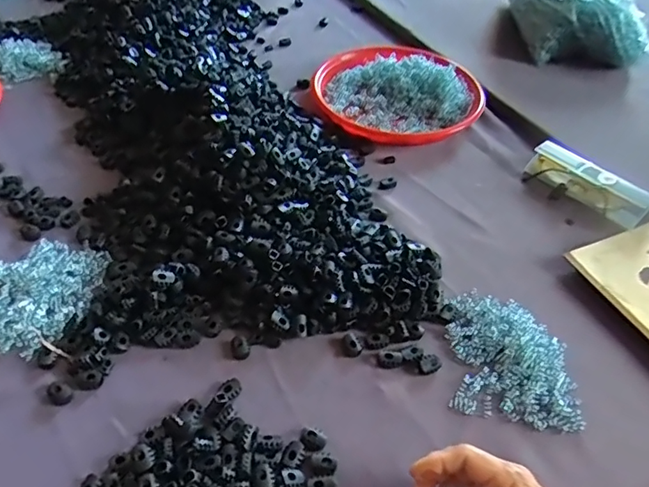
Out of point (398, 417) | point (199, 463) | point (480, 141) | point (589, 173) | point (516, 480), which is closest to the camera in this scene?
point (516, 480)

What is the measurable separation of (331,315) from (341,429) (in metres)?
0.110

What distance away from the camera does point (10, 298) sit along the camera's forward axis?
0.510 meters

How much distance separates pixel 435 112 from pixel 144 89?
416 mm

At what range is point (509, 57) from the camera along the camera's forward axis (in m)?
0.909

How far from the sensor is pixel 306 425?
1.439ft

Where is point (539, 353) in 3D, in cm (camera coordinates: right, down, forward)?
(20.3, 10.4, 48.6)

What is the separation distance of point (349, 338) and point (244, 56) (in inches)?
23.32

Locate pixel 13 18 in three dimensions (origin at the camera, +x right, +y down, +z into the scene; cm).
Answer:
(-58.8, -42.6, 96.4)

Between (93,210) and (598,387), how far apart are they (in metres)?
0.573

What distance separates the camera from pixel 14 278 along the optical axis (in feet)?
1.718

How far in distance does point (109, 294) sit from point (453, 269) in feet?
1.187

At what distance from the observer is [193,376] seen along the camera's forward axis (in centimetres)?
46.9

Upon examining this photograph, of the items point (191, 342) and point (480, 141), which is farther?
point (480, 141)

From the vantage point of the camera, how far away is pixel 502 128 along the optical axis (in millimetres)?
766

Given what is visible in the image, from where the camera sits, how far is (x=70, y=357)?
18.54 inches

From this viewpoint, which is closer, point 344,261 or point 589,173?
point 344,261

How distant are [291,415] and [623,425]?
300 mm

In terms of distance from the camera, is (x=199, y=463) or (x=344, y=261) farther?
(x=344, y=261)

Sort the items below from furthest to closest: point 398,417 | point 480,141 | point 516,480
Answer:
point 480,141
point 398,417
point 516,480

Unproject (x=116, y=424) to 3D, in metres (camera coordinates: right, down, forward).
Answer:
(-0.177, 0.154, 0.433)

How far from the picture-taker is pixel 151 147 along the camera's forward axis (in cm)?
64.6

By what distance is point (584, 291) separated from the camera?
54.9 centimetres
